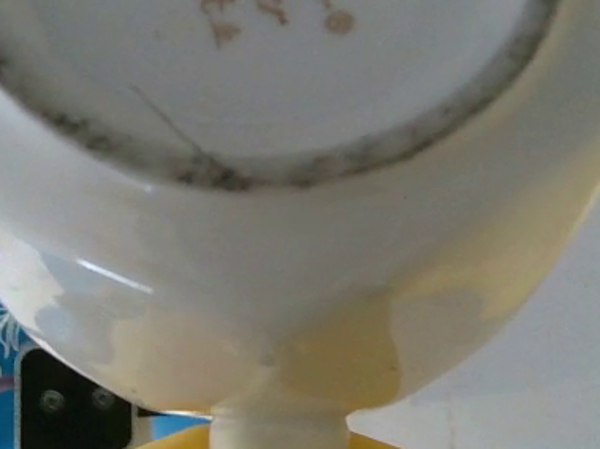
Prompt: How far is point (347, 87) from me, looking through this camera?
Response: about 2.2 inches

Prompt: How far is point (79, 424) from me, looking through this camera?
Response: about 8.6 inches

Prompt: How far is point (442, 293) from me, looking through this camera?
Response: about 2.5 inches

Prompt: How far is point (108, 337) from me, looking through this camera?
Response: about 2.4 inches

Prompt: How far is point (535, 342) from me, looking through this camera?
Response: about 14.2 inches

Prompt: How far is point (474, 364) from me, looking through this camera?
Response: about 16.6 inches

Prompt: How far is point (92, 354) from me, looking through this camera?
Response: about 2.6 inches

